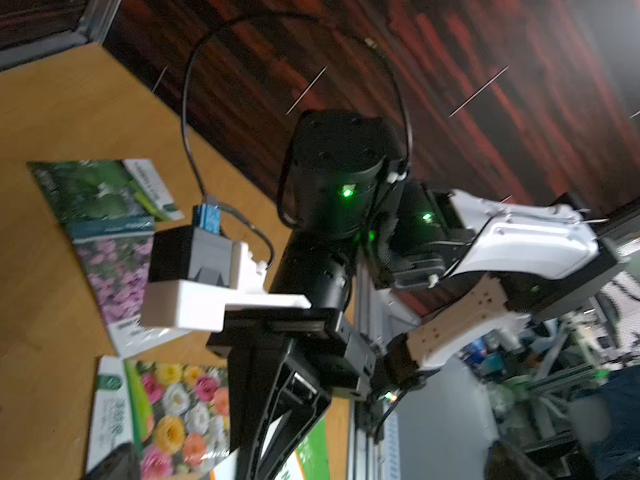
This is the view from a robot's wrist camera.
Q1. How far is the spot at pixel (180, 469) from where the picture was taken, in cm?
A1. About 37.4 cm from the camera.

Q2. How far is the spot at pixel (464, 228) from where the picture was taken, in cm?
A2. About 29.9 cm from the camera.

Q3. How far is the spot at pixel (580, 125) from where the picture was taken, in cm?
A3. About 70.5 cm from the camera.

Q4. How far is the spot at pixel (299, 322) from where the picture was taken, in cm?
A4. About 19.6 cm from the camera.

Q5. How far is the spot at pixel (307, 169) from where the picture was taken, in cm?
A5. About 20.6 cm from the camera.

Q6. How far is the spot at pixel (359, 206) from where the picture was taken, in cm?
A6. About 21.6 cm from the camera.

